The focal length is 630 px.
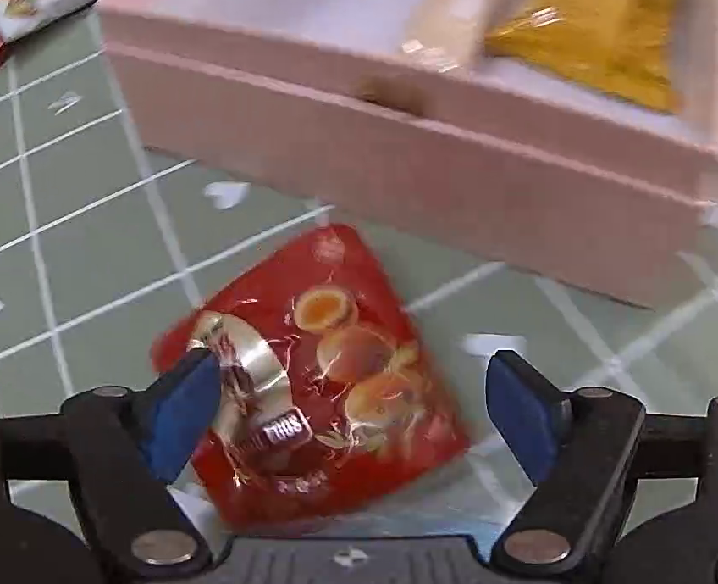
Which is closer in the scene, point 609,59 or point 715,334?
point 715,334

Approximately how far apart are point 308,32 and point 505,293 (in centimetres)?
15.3

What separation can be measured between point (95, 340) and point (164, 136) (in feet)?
0.263

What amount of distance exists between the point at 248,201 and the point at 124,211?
0.155 feet

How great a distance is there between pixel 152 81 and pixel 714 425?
189mm

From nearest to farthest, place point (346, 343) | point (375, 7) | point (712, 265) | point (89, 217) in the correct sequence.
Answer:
1. point (346, 343)
2. point (712, 265)
3. point (89, 217)
4. point (375, 7)

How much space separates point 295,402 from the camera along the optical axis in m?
0.160

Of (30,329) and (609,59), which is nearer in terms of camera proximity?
(30,329)

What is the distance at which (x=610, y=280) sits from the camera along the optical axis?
0.178m

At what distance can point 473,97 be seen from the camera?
148 millimetres

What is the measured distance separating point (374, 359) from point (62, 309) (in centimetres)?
10.9

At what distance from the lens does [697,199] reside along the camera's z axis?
14.0 centimetres

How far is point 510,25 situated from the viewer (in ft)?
0.771

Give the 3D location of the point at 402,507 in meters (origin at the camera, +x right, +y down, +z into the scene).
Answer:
(0.011, 0.057, 0.160)

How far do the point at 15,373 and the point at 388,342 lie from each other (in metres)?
0.122

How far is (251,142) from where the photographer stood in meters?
0.200

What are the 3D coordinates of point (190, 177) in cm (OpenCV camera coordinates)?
(-6.2, -4.1, 22.3)

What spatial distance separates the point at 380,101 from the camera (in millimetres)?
162

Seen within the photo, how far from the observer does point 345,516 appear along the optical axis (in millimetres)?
158

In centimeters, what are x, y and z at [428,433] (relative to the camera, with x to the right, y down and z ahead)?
(1.7, 3.6, 15.7)

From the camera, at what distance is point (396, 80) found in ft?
0.506

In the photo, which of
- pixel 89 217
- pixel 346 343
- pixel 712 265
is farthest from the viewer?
pixel 89 217
